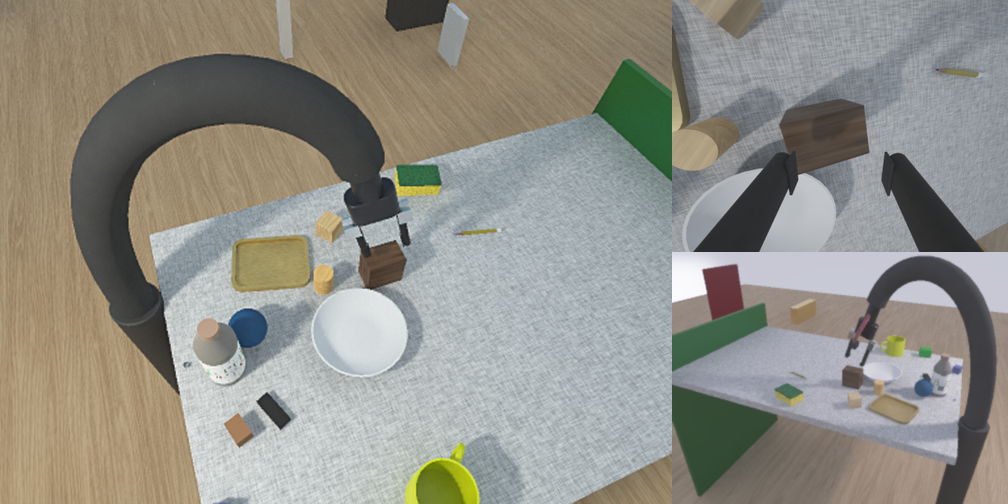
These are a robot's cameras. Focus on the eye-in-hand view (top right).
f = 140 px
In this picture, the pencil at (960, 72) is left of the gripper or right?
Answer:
right
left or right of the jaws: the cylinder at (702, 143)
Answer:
left
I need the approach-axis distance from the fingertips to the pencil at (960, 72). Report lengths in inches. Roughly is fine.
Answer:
roughly 6 in
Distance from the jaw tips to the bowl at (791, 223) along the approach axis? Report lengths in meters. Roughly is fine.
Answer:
roughly 0.07 m
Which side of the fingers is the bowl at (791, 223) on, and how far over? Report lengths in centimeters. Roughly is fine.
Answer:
7 cm left
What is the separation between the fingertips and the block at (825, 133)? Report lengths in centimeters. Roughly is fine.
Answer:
roughly 4 cm
